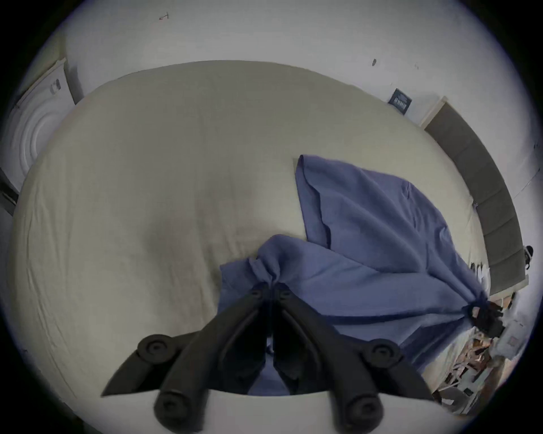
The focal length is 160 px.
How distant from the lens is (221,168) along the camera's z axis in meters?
0.156

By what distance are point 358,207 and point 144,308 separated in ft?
0.744

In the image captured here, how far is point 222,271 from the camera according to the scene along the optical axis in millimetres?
115

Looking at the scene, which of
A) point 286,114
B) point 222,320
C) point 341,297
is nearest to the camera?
point 222,320

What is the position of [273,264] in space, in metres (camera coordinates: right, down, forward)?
(0.002, 0.037, 0.125)

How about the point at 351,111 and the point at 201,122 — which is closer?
the point at 201,122

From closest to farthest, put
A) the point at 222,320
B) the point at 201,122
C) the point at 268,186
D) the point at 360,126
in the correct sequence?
the point at 222,320
the point at 268,186
the point at 201,122
the point at 360,126

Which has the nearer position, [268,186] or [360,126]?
[268,186]

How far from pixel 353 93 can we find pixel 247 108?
1.693ft

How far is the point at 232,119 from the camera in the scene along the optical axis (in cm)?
19.8

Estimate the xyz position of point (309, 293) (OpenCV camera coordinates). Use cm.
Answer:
(3.1, 6.4, 12.2)

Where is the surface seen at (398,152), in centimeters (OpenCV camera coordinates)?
(30.6, -15.7, 28.6)

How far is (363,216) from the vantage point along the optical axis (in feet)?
0.515

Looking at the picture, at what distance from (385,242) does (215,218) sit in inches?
7.13

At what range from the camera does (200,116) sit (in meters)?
0.192

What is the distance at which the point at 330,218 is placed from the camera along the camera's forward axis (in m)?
0.155

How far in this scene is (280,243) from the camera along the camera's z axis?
131 millimetres

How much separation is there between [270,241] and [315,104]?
1.046 ft

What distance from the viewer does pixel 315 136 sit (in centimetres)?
21.6

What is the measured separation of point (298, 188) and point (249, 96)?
0.226 meters

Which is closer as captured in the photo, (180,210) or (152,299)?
(152,299)

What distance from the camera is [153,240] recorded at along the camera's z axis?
11.2 centimetres
